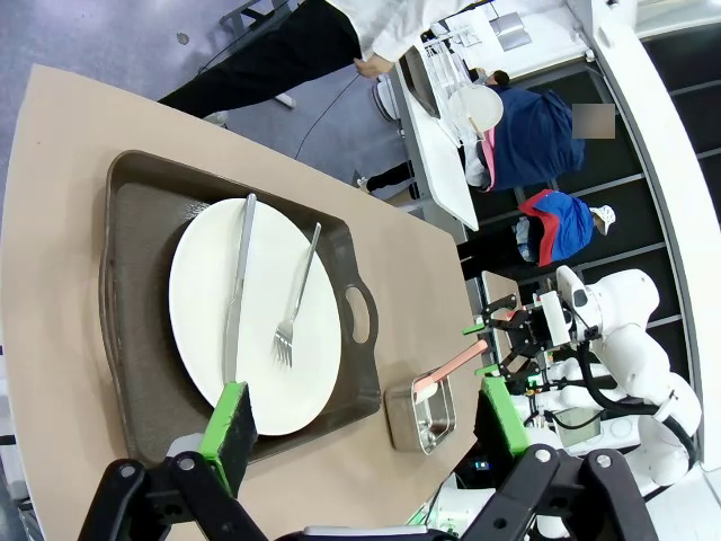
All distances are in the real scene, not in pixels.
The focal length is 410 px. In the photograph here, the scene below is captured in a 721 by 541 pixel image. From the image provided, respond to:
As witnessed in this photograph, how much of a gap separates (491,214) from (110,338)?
4763 millimetres

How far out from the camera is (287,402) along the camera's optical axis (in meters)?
0.42

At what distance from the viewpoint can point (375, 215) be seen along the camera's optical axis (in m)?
0.78

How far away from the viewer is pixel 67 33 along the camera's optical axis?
3.147 feet

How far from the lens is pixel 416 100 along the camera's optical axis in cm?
135.2

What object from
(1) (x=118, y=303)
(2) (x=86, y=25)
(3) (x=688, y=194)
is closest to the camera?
(1) (x=118, y=303)

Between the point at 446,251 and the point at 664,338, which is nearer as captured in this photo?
the point at 446,251

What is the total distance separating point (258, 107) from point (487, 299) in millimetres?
1517

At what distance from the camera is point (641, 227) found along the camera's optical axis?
3.72 meters

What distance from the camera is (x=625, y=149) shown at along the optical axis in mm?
3722

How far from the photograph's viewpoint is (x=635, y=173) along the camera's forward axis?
3686 mm

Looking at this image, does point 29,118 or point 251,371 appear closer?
point 29,118

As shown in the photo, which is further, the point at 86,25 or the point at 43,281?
the point at 86,25

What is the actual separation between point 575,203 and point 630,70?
2198 mm

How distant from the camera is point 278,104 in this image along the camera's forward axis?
6.757ft

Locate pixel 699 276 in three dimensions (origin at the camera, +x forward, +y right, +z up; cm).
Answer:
(319.4, 350.8, 0.0)

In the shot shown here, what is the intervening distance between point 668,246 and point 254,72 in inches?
172.15

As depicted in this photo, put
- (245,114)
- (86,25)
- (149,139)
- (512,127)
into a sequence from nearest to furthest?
(149,139), (86,25), (245,114), (512,127)

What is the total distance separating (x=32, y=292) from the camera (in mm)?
234

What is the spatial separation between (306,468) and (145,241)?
30.7 centimetres

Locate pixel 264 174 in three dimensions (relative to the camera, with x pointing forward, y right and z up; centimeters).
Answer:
(51.8, -12.5, 13.5)

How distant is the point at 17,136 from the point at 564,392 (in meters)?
2.34

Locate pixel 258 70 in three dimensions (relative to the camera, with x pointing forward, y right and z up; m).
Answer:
(1.014, -0.280, 0.571)
